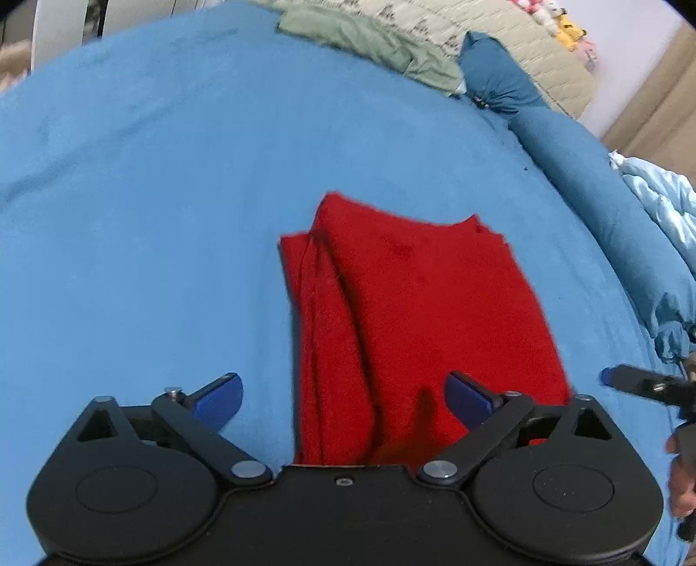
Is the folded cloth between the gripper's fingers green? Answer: No, it's red.
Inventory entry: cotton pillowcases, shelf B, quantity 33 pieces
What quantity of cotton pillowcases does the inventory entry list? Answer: 33 pieces
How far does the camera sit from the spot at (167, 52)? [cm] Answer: About 32.8 centimetres.
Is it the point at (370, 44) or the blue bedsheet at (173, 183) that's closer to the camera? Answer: The blue bedsheet.
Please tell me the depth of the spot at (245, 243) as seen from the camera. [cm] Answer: About 19.9 centimetres.
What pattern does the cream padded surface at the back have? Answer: A quilted pattern
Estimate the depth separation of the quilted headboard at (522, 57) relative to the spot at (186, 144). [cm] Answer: About 72.6 centimetres.
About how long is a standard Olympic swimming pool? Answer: A standard Olympic swimming pool is 50 metres long.
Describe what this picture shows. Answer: A black gripper with blue fingertips is positioned at a folded red cloth on a blue-covered bed, with part of another gripper at the right edge.
